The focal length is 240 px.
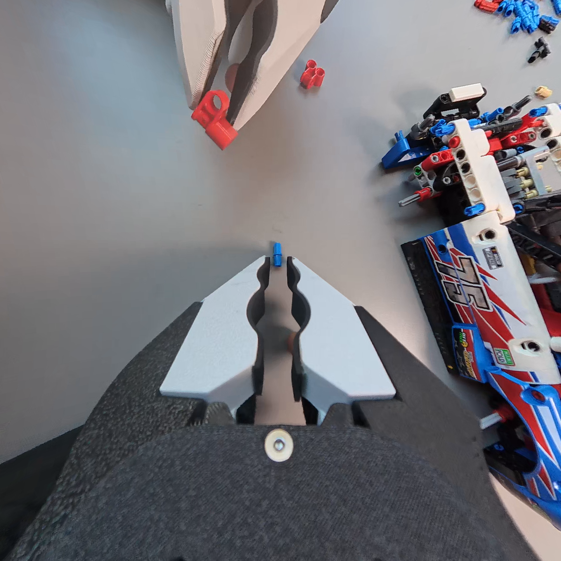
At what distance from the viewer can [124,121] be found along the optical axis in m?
0.152

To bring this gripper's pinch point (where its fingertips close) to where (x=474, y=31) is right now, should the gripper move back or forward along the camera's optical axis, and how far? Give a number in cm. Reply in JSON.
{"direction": "forward", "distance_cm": 4.9}

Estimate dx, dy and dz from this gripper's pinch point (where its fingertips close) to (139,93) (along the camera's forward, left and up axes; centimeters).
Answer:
(0.3, 9.3, 10.9)

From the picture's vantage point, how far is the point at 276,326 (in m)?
0.153

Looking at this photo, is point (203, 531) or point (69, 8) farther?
point (69, 8)

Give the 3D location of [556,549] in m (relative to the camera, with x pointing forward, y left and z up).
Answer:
(0.162, -0.190, -0.186)

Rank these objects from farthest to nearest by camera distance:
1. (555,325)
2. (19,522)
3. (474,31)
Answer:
1. (474,31)
2. (555,325)
3. (19,522)

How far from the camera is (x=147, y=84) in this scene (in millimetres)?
157

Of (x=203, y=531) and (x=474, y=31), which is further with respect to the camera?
(x=474, y=31)

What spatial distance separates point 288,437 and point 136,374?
0.153 ft

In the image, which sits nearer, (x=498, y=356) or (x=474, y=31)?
(x=498, y=356)

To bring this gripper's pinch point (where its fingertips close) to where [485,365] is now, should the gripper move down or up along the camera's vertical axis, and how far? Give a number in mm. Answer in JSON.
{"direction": "down", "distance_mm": 66}

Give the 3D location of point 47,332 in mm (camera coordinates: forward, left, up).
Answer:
(134, 132, -29)

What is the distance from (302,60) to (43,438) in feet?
0.962

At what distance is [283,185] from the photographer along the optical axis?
163 mm

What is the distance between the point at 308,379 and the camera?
0.071 m

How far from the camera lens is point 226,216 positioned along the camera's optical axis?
0.511 feet

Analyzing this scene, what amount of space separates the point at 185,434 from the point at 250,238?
122 mm

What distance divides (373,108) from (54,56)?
0.712 feet

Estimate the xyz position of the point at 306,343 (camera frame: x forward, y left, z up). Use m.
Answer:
(0.078, -0.009, -0.021)

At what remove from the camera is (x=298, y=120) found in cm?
17.0

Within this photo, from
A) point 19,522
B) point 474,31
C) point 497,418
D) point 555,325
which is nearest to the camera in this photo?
point 19,522

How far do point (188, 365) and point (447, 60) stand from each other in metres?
0.293

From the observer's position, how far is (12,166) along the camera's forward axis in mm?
140

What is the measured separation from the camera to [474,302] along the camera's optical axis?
143 millimetres

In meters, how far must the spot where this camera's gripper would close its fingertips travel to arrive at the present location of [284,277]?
0.013

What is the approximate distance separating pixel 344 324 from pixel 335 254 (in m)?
0.087
